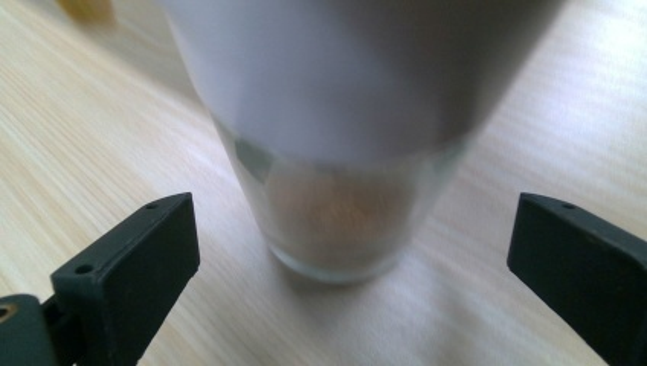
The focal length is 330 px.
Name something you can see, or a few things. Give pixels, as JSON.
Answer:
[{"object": "small jar", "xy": [341, 162]}]

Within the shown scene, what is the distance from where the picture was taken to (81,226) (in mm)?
159

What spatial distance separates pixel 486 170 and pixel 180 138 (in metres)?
0.168

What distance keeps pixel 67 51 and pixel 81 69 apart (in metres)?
0.022

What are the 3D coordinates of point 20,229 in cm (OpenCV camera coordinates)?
(-14.3, 2.2, 15.6)

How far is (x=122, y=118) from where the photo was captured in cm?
18.9

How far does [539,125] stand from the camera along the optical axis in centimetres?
18.5

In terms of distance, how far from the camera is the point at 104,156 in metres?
0.178

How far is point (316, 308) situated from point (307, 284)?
11 mm

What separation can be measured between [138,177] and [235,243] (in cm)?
6.5

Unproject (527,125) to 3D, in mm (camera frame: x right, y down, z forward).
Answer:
(116, -33, 186)

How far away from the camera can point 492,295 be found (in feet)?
0.471

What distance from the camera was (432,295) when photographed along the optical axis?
5.73 inches

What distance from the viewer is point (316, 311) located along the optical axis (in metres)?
0.143

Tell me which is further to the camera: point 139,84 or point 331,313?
point 139,84

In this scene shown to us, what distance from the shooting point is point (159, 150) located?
181mm

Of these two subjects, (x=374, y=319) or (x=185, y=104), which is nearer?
(x=374, y=319)

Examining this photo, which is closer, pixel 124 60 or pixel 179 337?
pixel 179 337
